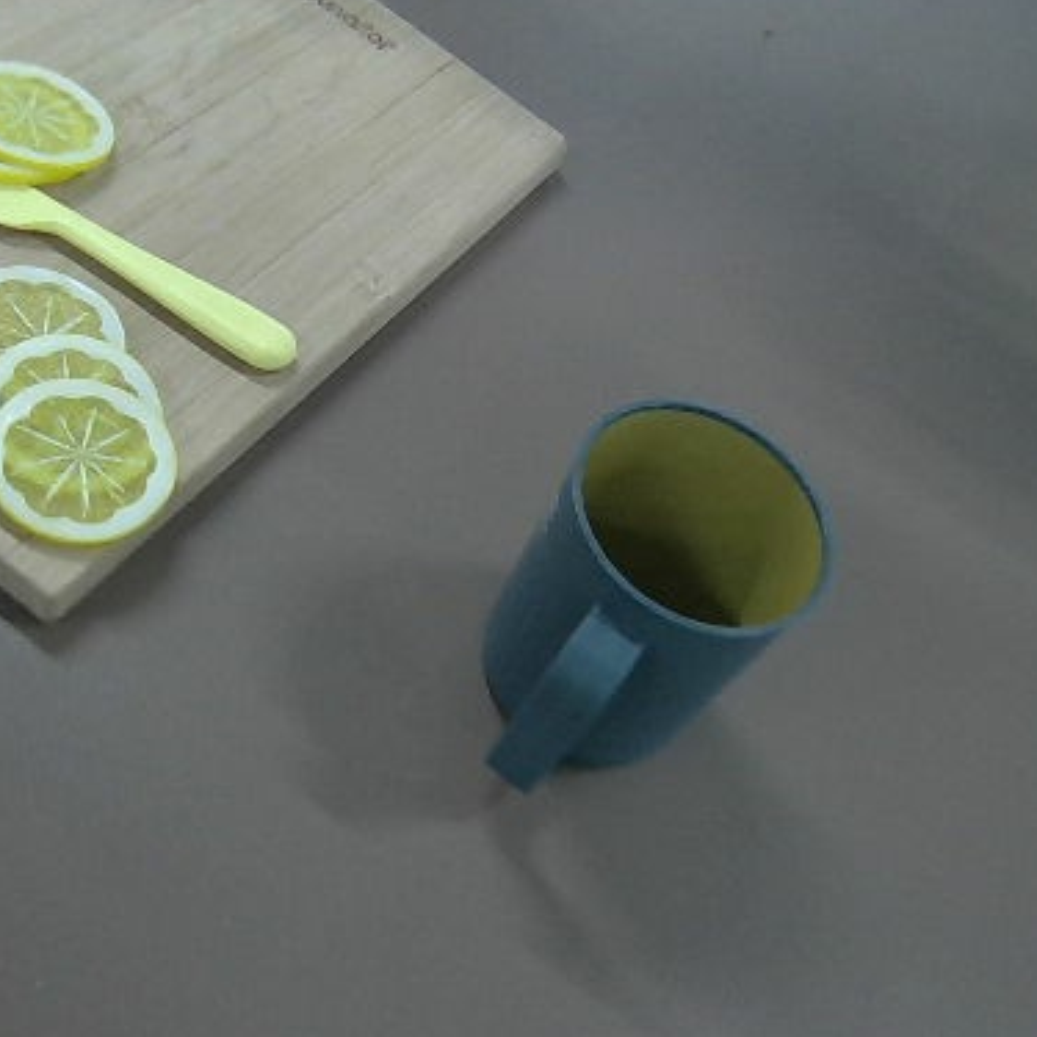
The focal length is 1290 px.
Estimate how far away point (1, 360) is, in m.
0.409
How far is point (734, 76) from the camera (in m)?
0.662
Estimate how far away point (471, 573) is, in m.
0.456
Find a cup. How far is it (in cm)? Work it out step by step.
Position in the image: (681, 551)
Edge pixels: (497, 707), (778, 448)
Apparent span = sqrt((778 - 497)^2 + (707 - 448)^2) = 382 px
Physical span: about 12.1 cm
Depth = focal length * physical span / apparent span = 1290 * 12.1 / 382 = 40.9 cm
